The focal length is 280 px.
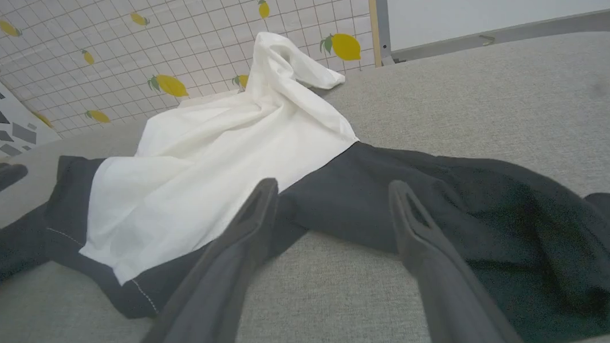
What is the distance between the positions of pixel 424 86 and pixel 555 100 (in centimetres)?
12.5

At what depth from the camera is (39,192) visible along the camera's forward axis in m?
0.368

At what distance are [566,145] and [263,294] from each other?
0.855 feet

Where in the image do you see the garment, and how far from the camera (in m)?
[231,151], 0.274 m

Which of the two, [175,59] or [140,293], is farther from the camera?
[175,59]

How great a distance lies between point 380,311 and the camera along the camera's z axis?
0.165 meters

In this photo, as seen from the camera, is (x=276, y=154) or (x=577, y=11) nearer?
(x=276, y=154)

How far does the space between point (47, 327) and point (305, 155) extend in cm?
24.3

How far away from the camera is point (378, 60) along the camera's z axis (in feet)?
2.802

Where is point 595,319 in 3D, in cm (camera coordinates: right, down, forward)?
(14.8, 7.6, 12.9)

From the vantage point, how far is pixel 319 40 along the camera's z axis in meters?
0.823

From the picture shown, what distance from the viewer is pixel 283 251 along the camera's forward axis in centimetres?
20.9

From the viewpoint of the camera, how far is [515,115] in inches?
9.60

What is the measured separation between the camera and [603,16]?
2.884ft

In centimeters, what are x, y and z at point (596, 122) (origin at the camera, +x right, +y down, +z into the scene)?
(25.1, -4.2, 21.7)

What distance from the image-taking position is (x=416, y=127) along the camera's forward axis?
263 millimetres

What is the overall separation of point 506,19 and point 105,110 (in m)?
1.476

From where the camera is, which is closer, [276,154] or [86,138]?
[276,154]
